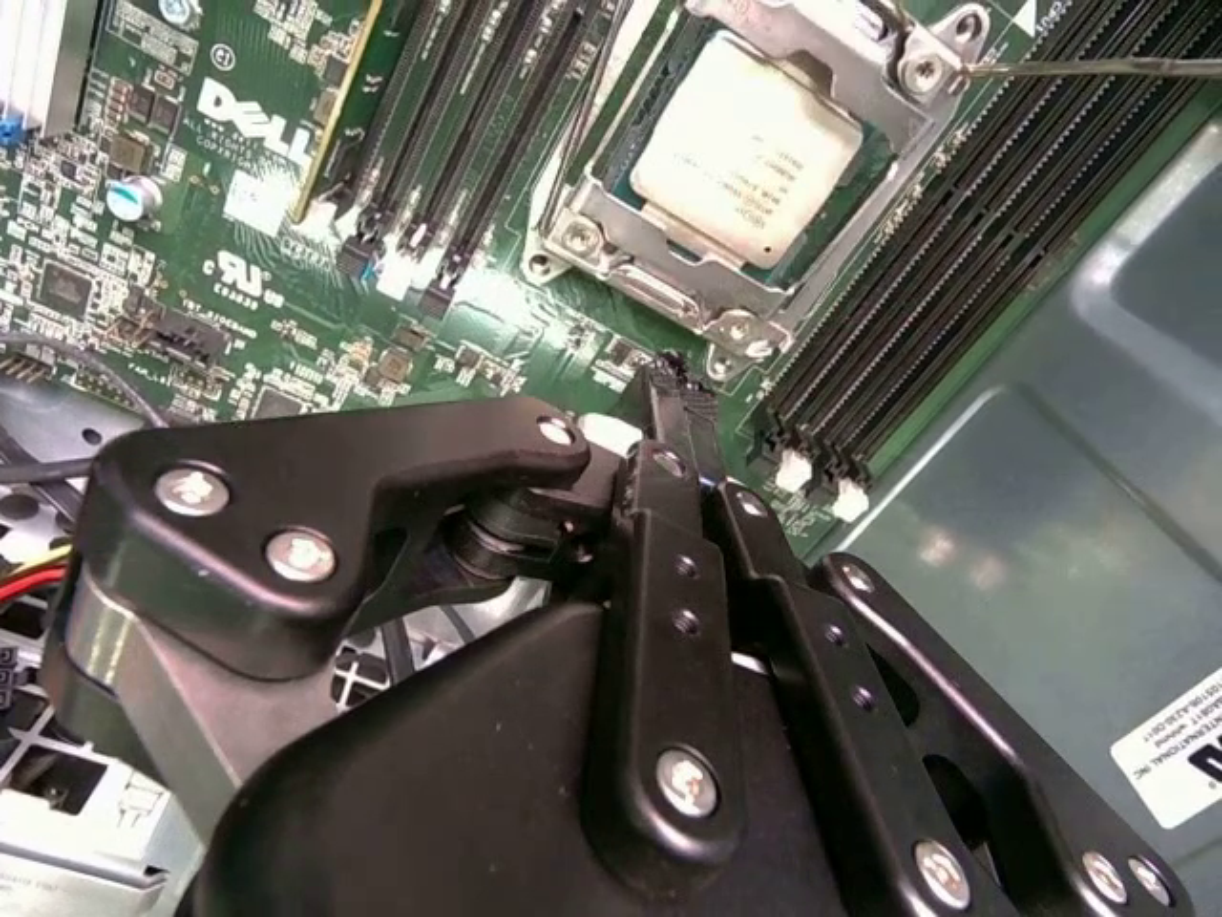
Question: What does the small square silver-topped cpu at 745,151 measure across? No need to be exact. Say it as you would aloud.
Answer: four centimetres

Question: Which of these is closer to the viewer: the green motherboard at 480,335 or the thin silver cpu cover at 818,65?
Answer: the thin silver cpu cover

Question: Can you tell how far the small square silver-topped cpu at 745,151 is from the camera? No need to be exact. Say it as you would aloud.
Answer: seventeen centimetres

